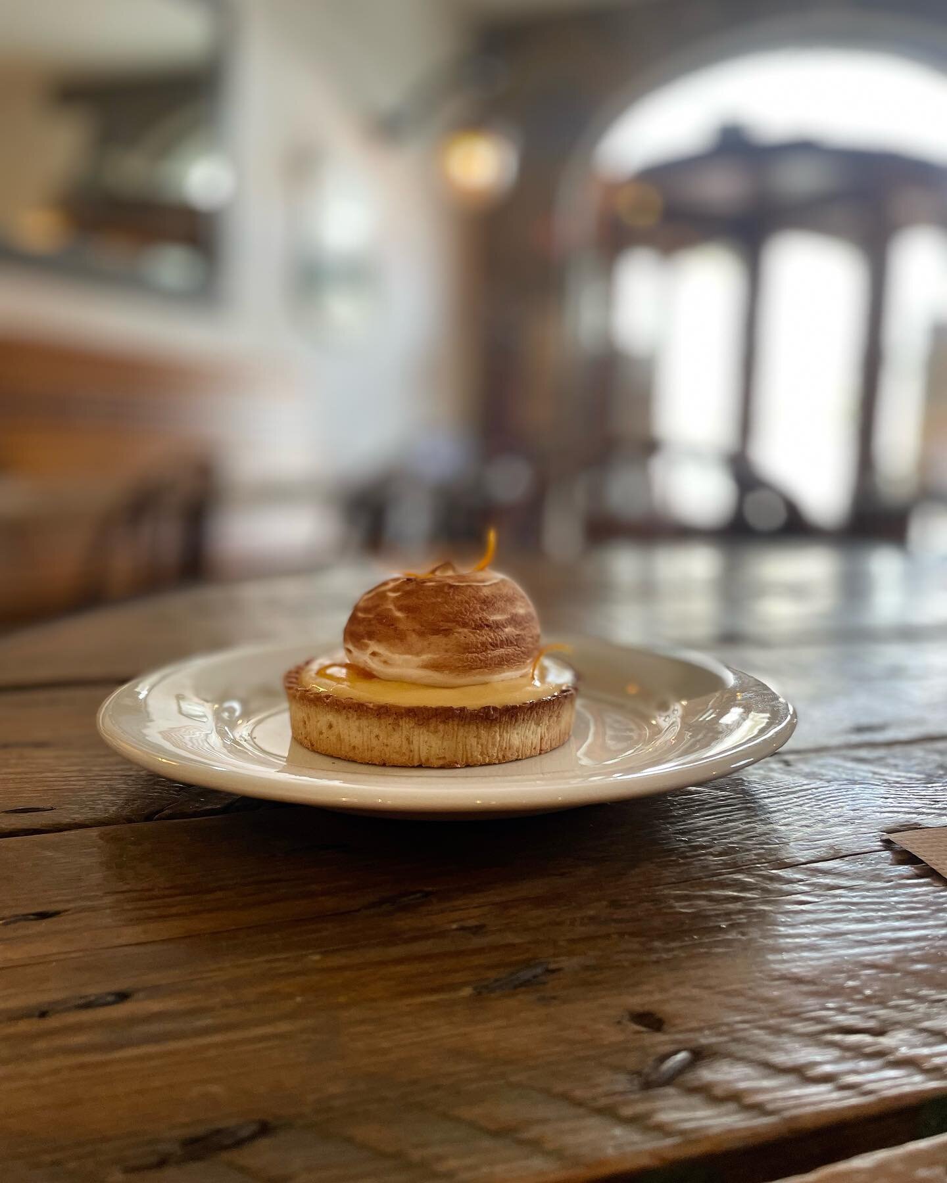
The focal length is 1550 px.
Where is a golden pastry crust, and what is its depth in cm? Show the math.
Location: (426, 727)
Endpoints: (291, 723), (571, 733)
Size in pixels = sqrt((571 - 291)^2 + (733 - 723)^2) = 280 px
Actual size: about 8.0 cm
Depth = focal length * actual size / size in pixels = 1550 * 8.0 / 280 = 44.3 cm
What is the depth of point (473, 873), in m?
0.406
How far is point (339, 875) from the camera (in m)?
0.402
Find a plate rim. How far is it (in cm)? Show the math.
Location: (456, 794)
Endpoints: (110, 746), (792, 733)
Size in pixels = sqrt((792 - 110)^2 + (746 - 733)^2) = 682 px
Actual size: about 17.6 cm
Depth = focal length * actual size / size in pixels = 1550 * 17.6 / 682 = 40.0 cm
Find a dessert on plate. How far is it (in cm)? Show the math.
Location: (436, 677)
Endpoints: (287, 696), (559, 658)
Size in pixels = sqrt((559 - 287)^2 + (696 - 658)^2) = 275 px
Actual size: about 8.0 cm
Depth = focal length * actual size / size in pixels = 1550 * 8.0 / 275 = 45.1 cm
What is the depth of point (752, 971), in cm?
36.0
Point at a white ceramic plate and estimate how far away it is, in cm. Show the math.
Location: (596, 765)
Endpoints: (103, 737), (790, 733)
Size in pixels = sqrt((790 - 103)^2 + (737 - 733)^2) = 687 px
Actual size: about 20.3 cm
Depth = focal length * actual size / size in pixels = 1550 * 20.3 / 687 = 45.8 cm
